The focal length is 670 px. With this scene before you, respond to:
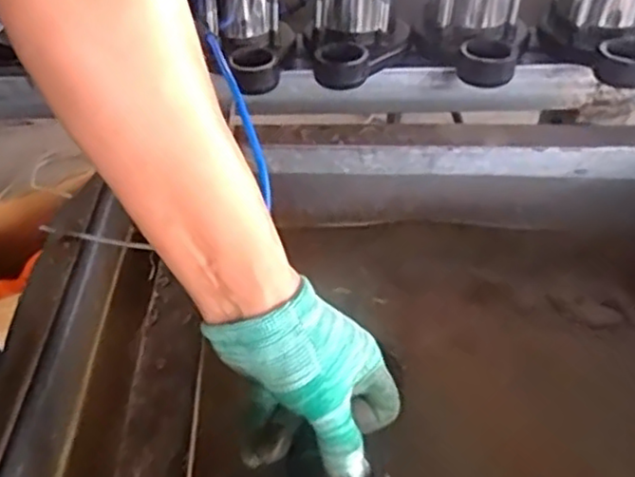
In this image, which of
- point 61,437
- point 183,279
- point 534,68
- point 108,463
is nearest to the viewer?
point 183,279

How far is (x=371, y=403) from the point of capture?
1.429 feet

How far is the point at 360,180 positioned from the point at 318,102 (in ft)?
0.479

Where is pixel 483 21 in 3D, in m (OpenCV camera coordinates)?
(0.178, -0.240, 0.775)

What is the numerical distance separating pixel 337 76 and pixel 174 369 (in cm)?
39.2

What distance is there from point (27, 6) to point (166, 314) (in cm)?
23.6

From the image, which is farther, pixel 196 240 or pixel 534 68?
pixel 534 68

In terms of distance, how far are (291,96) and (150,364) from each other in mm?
432

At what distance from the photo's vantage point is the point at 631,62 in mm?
715

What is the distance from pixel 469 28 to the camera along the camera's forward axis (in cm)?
75.7

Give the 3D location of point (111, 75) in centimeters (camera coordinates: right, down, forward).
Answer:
(-11.1, -8.8, 34.6)

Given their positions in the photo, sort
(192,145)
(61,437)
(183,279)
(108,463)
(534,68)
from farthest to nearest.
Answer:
(534,68) > (108,463) > (61,437) > (183,279) > (192,145)

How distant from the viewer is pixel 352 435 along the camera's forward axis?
405 mm

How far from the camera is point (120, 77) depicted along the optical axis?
34.7 cm

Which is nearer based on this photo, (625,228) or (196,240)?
(196,240)

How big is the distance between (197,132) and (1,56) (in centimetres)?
53.2

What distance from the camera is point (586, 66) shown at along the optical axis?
0.759 m

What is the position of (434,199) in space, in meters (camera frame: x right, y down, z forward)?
(0.115, -0.041, 0.716)

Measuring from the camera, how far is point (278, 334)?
384mm

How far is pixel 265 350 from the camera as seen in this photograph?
0.385 m

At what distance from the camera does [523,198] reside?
715mm

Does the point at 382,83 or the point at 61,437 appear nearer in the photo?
the point at 61,437

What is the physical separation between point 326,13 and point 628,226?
37.1 cm
